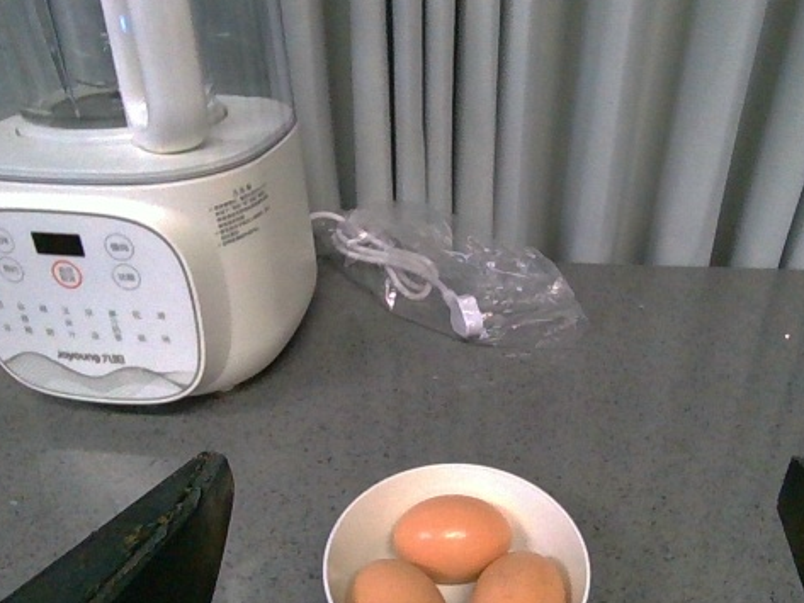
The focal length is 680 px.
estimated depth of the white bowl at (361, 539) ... 12.8 inches
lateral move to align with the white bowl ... left: 1.8 inches
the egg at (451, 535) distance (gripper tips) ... 9.2 inches
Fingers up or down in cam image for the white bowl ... down
